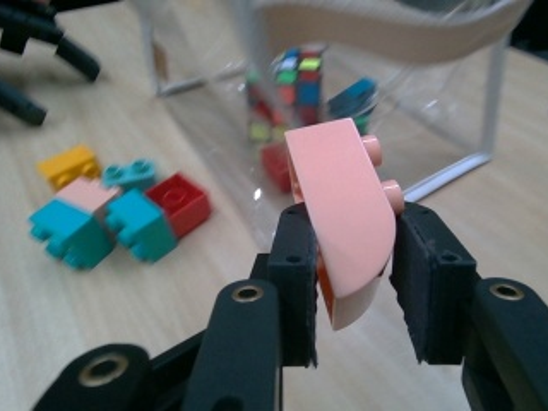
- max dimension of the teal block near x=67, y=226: 4.3 cm
